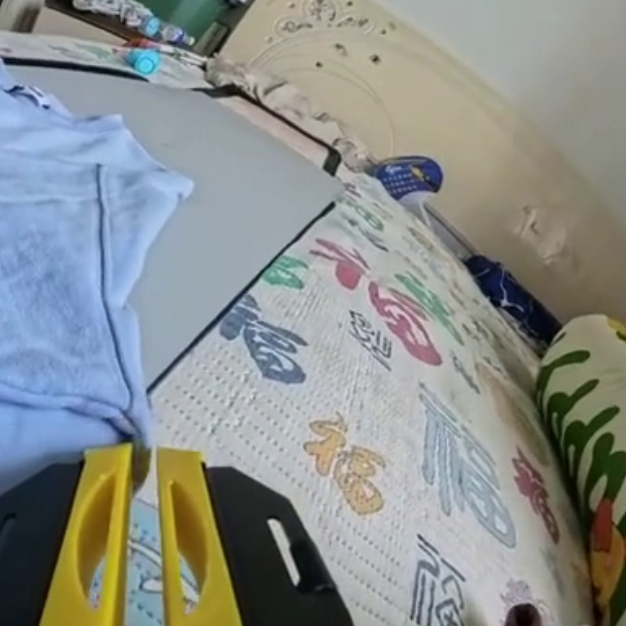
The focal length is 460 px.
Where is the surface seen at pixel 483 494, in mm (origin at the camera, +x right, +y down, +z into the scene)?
(169, 155, 415)

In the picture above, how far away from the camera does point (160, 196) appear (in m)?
0.33

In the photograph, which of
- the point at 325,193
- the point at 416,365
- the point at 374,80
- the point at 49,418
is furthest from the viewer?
the point at 374,80

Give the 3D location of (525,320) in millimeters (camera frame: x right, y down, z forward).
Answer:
(747, -14, 1628)

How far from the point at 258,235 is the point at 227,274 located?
0.403 ft

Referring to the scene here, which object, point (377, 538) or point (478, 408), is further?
point (478, 408)

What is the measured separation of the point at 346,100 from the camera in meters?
1.90

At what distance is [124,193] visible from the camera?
1.003 feet

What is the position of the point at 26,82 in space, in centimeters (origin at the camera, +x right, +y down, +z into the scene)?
(-31.4, -31.4, 48.6)

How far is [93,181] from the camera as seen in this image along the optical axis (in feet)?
0.99

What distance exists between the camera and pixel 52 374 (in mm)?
153

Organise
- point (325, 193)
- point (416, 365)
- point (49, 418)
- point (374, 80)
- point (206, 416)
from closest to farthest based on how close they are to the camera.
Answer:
point (49, 418), point (206, 416), point (416, 365), point (325, 193), point (374, 80)

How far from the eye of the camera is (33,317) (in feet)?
0.56

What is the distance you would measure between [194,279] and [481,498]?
1.037ft

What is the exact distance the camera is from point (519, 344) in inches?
54.74

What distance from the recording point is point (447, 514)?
33.8 centimetres

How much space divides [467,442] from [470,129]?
1.73 metres

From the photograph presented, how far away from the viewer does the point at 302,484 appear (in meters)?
0.24

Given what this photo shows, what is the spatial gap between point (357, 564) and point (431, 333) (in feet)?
1.52

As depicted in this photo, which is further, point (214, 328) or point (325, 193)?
point (325, 193)

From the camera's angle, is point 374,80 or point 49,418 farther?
point 374,80

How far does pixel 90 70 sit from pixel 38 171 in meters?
0.58

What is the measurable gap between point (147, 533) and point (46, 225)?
0.17 meters
